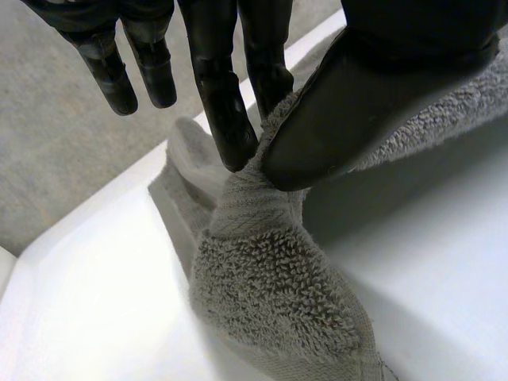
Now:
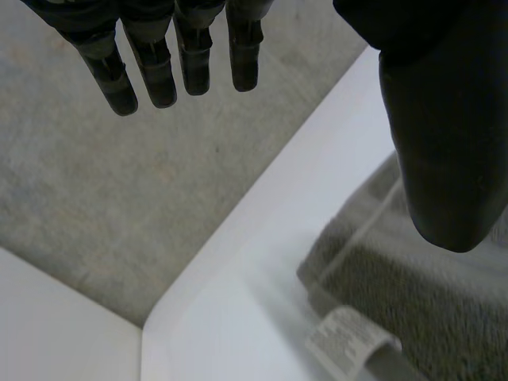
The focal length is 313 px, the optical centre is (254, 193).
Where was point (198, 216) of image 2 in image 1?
[102, 158]
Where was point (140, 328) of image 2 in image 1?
[16, 256]
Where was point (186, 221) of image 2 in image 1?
[87, 159]
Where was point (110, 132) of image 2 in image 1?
[14, 46]
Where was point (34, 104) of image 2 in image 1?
out of view
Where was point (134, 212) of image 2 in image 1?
[30, 138]
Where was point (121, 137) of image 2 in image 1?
[26, 56]
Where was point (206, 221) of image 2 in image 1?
[109, 165]
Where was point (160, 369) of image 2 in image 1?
[24, 291]
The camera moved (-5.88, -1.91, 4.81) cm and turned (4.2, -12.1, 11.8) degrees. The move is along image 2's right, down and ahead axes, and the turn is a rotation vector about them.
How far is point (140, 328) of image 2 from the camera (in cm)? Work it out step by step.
Same point in image 1: (16, 256)
Lens distortion: small
With the camera's turn undone = (16, 256) rotated by (-4.2, 12.1, -11.8) degrees = (121, 308)
Shift in y = 308 - 328 = -20 px
Pixels from centre = 308 - 193 = 115 px
Depth = (focal length * move down - pixels from centre * move ahead) / shift = (313 * (-1.91) - 115 * 4.81) / (-20) = (-597.83 - 553.15) / (-20) = -1150.98 / (-20) = 57.5 cm
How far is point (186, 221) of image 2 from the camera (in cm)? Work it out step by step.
Same point in image 1: (87, 159)
Lens distortion: small
With the camera's turn undone = (87, 159) rotated by (-4.2, 12.1, -11.8) degrees = (163, 209)
Shift in x = 163 - 186 = -23 px
Pixels from centre = 163 - 254 = -91 px
Depth = (focal length * move right - pixels from centre * move ahead) / shift = (313 * (-5.88) - (-91) * 4.81) / (-23) = (-1840.44 - (-437.71)) / (-23) = -1402.73 / (-23) = 61.0 cm
